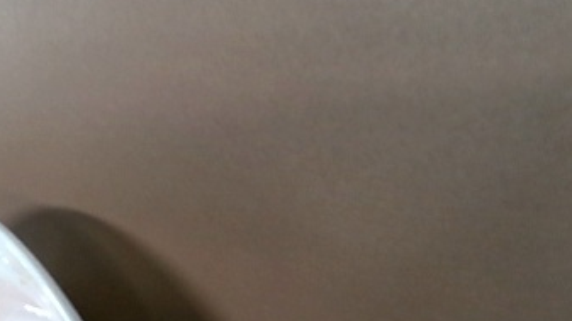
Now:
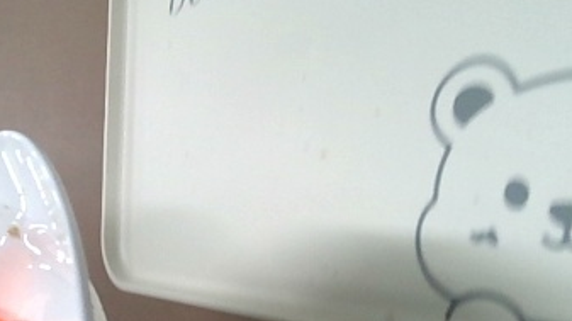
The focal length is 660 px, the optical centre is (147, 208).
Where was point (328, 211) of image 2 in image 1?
out of view
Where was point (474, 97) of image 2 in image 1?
out of view
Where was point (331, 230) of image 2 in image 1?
out of view
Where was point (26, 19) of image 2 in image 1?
out of view
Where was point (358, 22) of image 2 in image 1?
out of view
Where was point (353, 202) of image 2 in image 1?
out of view
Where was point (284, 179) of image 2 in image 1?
out of view
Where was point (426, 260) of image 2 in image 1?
out of view
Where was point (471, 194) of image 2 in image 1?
out of view
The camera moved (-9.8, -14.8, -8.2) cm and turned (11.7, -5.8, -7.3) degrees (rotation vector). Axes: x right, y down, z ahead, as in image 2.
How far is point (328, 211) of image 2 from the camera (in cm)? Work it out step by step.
Same point in image 1: out of view, so can't triangulate
Estimated depth ≈ 30.8 cm
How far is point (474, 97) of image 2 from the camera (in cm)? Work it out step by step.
Same point in image 1: out of view, so can't triangulate
Estimated depth ≈ 24.8 cm
